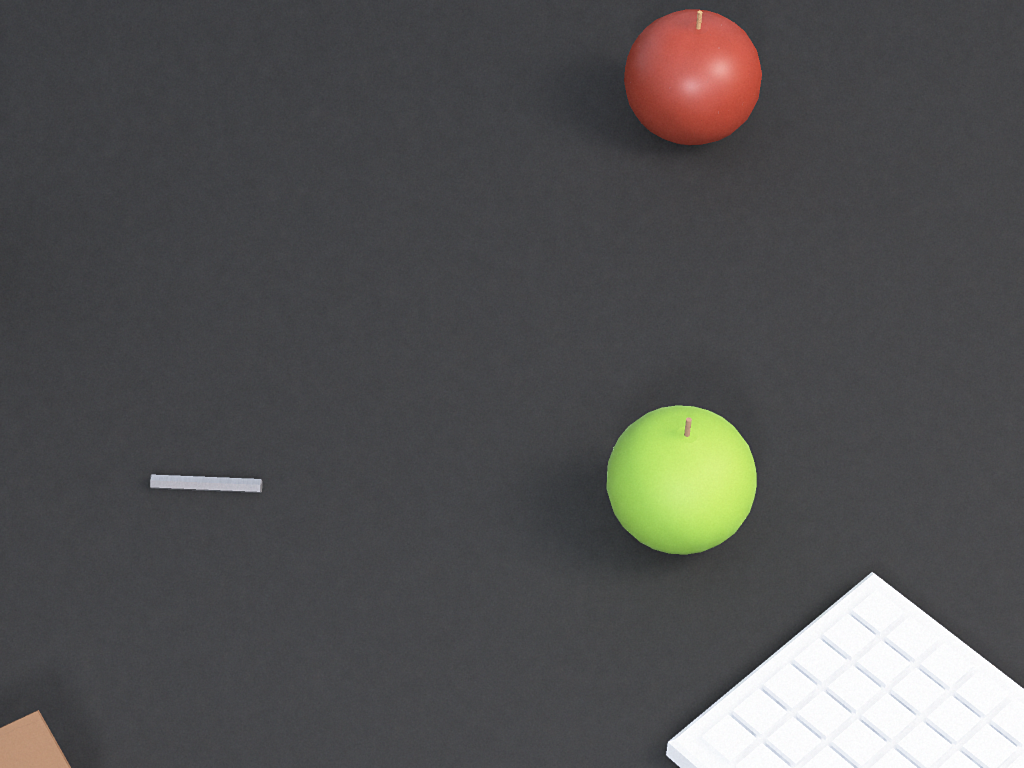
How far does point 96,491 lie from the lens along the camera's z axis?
1.004m

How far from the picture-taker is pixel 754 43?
4.036ft

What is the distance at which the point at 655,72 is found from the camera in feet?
3.705

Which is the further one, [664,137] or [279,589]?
[664,137]

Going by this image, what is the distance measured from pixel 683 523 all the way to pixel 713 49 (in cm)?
29.3

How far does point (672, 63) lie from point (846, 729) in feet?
1.248

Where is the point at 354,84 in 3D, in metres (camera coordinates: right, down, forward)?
(-0.086, -0.163, 1.199)

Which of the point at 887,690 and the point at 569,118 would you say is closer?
the point at 887,690

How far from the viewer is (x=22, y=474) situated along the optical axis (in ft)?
3.314

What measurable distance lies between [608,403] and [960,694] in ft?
0.740

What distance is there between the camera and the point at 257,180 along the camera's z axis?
1146 mm

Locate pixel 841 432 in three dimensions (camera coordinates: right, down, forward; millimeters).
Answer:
(156, 23, 1039)

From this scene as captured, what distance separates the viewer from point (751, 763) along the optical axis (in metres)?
0.896

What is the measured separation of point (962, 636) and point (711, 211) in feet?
0.928

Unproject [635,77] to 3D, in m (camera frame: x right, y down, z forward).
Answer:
(0.064, -0.159, 1.141)

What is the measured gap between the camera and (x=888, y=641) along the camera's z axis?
94.0 cm

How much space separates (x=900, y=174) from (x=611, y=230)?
0.161 meters

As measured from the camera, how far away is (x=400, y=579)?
97.5 cm

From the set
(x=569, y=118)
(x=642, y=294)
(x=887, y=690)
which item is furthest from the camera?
(x=569, y=118)

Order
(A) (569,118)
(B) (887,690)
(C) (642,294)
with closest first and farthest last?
(B) (887,690)
(C) (642,294)
(A) (569,118)

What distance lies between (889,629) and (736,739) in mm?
92

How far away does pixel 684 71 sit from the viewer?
1.123 meters

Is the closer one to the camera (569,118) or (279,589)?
(279,589)
